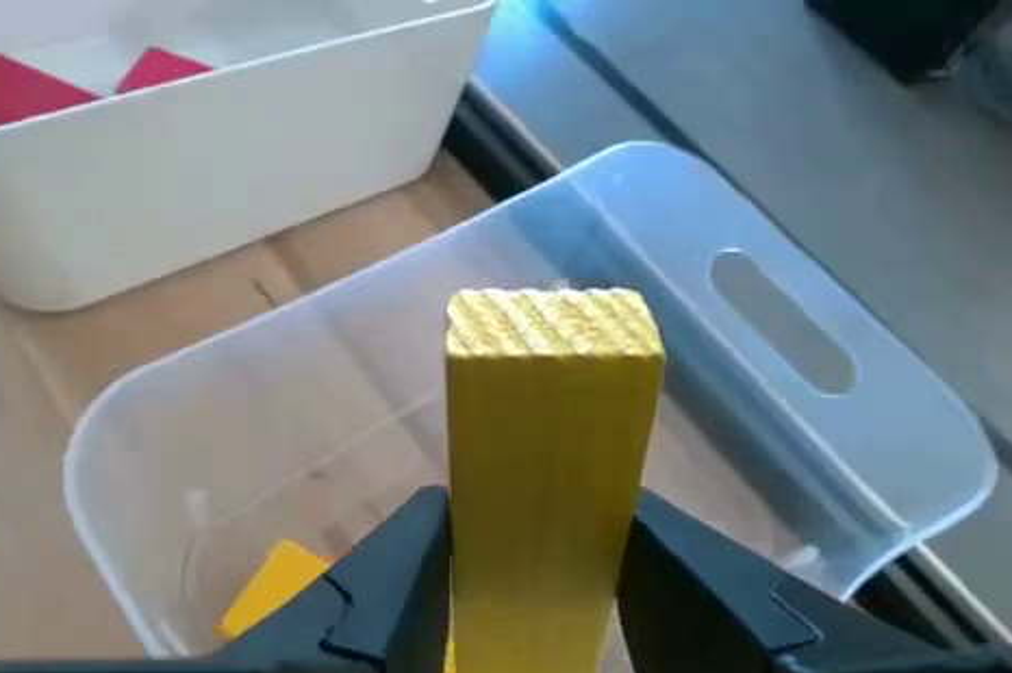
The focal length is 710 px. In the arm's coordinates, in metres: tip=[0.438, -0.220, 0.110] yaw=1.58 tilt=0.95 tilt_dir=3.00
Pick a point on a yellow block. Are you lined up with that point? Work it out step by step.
Yellow block: at (554, 354)
Spot straight below the gripper: (533, 512)
Gap right in the image ≈ -0.010 m (measured parallel to the ground, though from here the point appears right of the landing spot)
Gap up in the image ≈ 0.000 m
Image right, in the arm's axes = (cos(yaw), sin(yaw)) = (cos(1.58), sin(1.58)) = (-0.009, 1.000)
Image up, in the arm's axes = (-sin(yaw), cos(yaw)) = (-1.000, -0.009)
Move = gap right * image right + gap up * image up = -0.010 * (-0.009, 1.000) + 0.000 * (-1.000, -0.009) = (0.000, -0.010) m
Goal = tip + move = (0.438, -0.220) + (0.000, -0.010) = (0.438, -0.230) m
Distance to move = sqrt(0.000^2 + (-0.010)^2) = 0.010 m
Lined up (within 0.02 m)? 0.010 < 0.02, so yes
